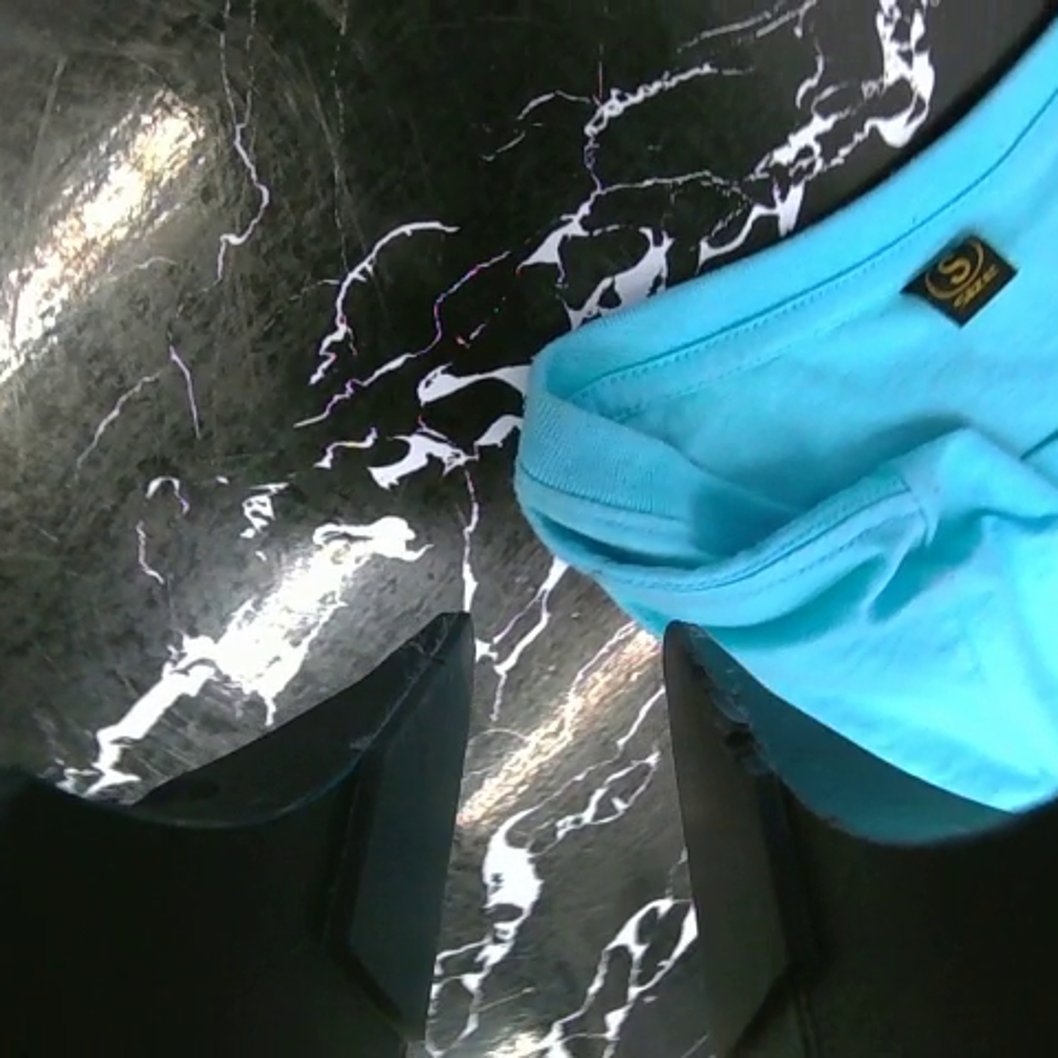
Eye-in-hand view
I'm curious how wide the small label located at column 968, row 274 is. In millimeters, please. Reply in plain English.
About 17 millimeters across.
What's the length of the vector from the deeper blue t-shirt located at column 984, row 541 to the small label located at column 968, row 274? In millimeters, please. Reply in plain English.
Best guess: 62 millimeters.
